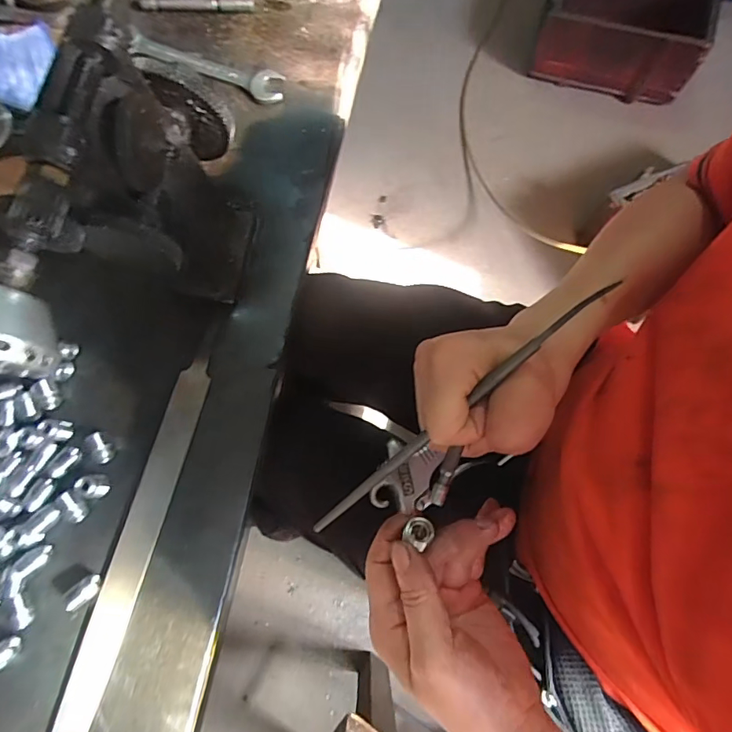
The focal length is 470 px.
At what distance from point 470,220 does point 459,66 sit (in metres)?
0.64

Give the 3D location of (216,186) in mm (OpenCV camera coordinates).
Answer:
(-126, -152, 400)

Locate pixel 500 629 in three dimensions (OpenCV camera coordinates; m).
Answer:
(0.077, 0.150, 0.270)

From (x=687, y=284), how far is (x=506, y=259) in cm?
79.7

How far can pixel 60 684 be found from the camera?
30.7 cm

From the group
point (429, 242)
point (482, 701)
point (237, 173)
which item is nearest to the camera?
point (482, 701)

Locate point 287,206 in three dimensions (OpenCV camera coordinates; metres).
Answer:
(-0.068, -0.138, 0.413)

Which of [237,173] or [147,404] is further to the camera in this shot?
[237,173]

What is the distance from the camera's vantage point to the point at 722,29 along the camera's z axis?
121.2cm

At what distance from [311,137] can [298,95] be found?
0.151 ft

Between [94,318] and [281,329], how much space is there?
5.68 inches

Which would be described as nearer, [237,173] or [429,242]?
[237,173]

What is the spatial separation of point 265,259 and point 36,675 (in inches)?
12.91

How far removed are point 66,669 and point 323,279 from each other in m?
0.36

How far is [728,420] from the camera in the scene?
214mm

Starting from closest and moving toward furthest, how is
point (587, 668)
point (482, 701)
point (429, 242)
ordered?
point (482, 701), point (587, 668), point (429, 242)

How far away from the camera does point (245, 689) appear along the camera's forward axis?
818mm

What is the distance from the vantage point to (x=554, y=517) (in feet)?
1.04

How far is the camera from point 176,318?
0.37m

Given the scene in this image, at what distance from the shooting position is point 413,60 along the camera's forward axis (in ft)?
4.43

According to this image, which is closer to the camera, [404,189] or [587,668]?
[587,668]

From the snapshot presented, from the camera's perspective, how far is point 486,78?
1.19m

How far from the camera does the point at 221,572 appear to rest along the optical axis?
328 mm
